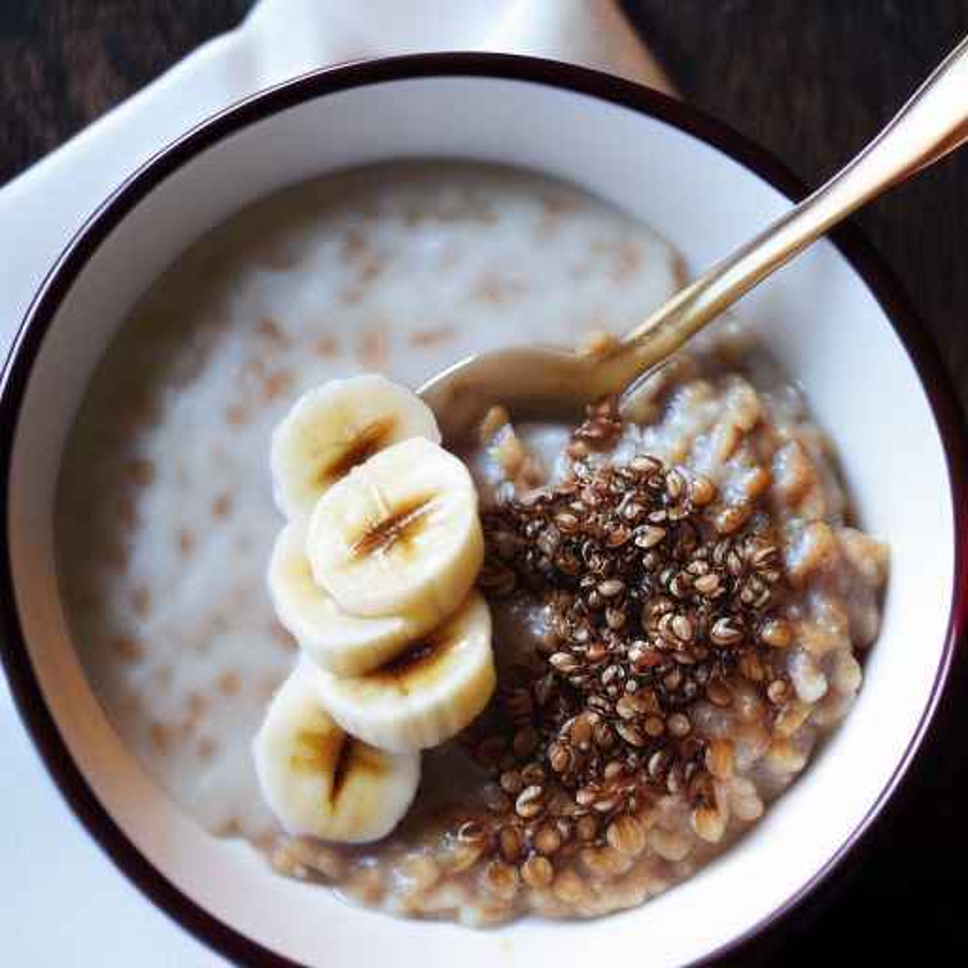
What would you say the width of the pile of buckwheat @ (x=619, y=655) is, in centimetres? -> Approximately 5.3 cm.
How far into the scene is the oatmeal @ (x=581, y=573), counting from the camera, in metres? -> Approximately 0.379 m.
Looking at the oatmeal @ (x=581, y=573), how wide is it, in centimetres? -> Approximately 12.4 cm.
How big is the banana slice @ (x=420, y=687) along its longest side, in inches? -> Approximately 1.1 in.
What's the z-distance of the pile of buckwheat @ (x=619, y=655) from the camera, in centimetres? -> Approximately 37.5 cm.
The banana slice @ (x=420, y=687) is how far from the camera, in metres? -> Approximately 0.370 m.
